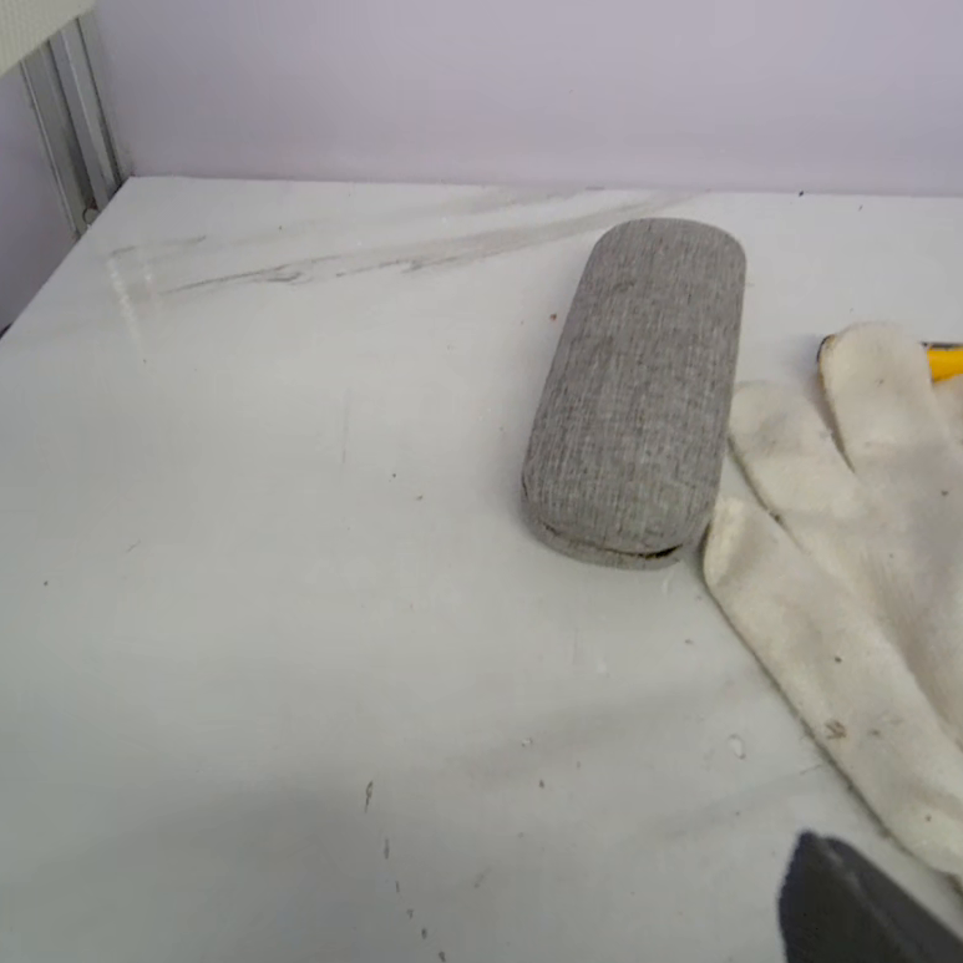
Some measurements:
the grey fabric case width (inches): 2.2
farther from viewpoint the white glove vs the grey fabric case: grey fabric case
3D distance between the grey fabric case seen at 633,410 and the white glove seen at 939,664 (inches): 3.9
